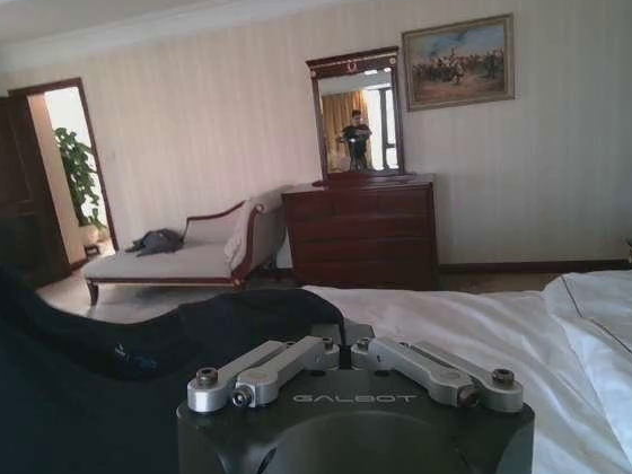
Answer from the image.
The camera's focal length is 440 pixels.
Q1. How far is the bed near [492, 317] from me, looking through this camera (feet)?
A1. 5.2 ft

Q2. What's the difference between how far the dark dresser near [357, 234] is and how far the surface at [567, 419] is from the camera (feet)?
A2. 7.7 ft

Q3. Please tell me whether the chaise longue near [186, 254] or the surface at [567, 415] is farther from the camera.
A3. the chaise longue near [186, 254]

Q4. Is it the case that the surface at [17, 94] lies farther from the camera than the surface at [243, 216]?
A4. yes

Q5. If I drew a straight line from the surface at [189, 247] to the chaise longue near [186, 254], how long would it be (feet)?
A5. 0.7 ft

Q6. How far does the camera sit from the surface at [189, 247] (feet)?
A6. 13.4 ft

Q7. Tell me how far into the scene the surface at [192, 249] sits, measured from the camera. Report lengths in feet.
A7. 13.2 ft

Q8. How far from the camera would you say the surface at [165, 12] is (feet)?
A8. 12.6 ft

